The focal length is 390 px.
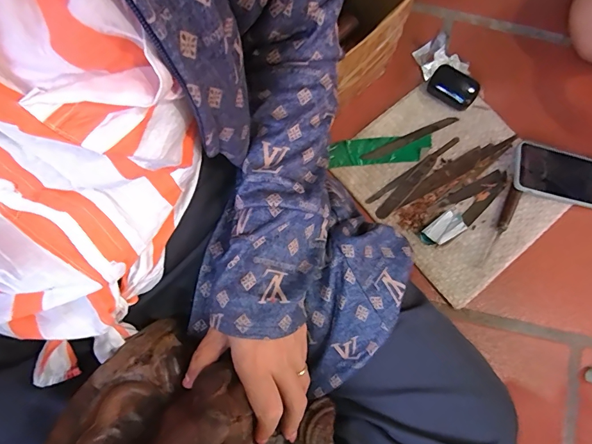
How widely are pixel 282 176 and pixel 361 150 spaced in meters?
0.36

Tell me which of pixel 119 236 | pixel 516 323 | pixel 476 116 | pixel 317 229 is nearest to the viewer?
pixel 119 236

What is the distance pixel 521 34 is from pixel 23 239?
0.78 m

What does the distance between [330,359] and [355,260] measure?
8.9 centimetres

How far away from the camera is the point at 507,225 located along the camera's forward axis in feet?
1.94

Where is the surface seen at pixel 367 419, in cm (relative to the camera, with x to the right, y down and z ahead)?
(6.7, 18.5, 35.7)

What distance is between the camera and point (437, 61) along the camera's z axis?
2.180 feet

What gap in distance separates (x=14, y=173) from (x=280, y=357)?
0.683 feet

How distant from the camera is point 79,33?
17.8cm

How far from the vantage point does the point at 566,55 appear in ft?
2.14

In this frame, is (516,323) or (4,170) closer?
(4,170)

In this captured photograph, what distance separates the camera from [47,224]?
0.798 ft

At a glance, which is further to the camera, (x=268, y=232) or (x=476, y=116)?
(x=476, y=116)

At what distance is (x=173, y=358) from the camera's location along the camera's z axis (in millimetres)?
325

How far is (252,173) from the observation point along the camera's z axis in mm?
306

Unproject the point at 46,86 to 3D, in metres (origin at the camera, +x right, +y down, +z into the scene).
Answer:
(-0.108, -0.058, 0.176)

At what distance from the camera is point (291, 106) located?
316mm

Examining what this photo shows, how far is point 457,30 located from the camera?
70.9cm

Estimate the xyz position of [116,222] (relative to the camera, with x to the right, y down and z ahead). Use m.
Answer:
(-0.115, 0.000, 0.257)

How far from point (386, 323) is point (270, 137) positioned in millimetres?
184

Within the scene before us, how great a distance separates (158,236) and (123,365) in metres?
0.10

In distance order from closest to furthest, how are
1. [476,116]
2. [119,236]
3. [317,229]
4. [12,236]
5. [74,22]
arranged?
[74,22], [12,236], [119,236], [317,229], [476,116]
